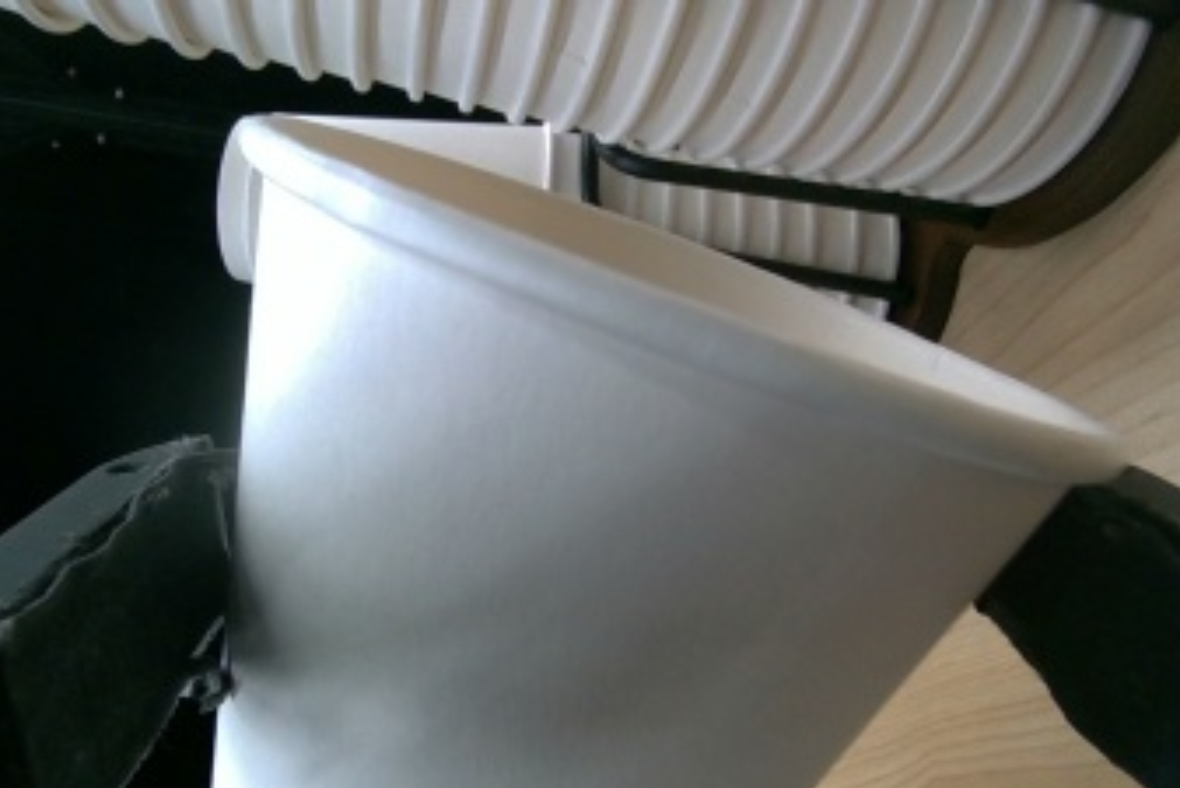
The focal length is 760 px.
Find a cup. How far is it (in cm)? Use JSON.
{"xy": [551, 579], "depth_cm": 5.7}
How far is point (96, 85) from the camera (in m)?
1.370
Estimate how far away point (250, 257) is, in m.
0.261
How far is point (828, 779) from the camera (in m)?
0.296
